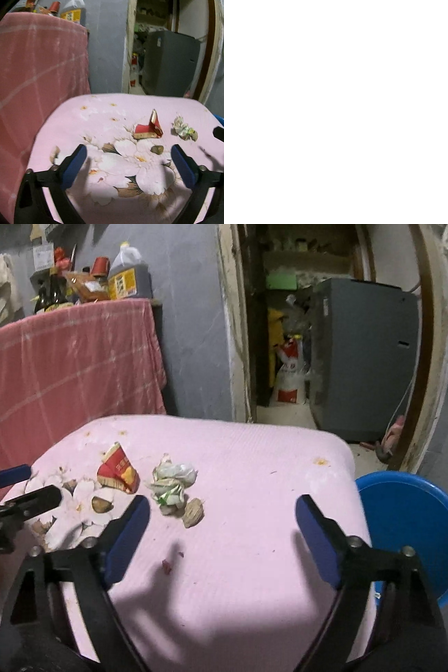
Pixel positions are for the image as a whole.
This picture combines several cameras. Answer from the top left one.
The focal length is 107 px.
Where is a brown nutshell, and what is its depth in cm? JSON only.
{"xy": [194, 136], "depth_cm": 17.7}
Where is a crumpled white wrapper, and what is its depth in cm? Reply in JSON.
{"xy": [182, 128], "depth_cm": 18.1}
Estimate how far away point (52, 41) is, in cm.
15.9
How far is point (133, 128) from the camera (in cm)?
20.0
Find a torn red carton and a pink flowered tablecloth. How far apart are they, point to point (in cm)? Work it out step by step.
Torn red carton: at (148, 129), depth ≈ 17.9 cm
Pink flowered tablecloth: at (96, 130), depth ≈ 18.1 cm
Difference across the image ≈ 9.2 cm
Depth difference = 18.1 − 17.9 = 0.2 cm
Straight-line distance = √(difference across the image² + depth difference²) = √(9.2² + 0.2²) = 9.2 cm
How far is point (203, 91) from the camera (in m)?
0.763
